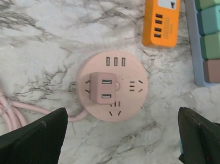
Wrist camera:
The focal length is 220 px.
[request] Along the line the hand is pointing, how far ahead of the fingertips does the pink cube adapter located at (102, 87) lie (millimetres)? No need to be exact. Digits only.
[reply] 89
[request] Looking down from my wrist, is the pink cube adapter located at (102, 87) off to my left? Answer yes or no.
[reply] yes
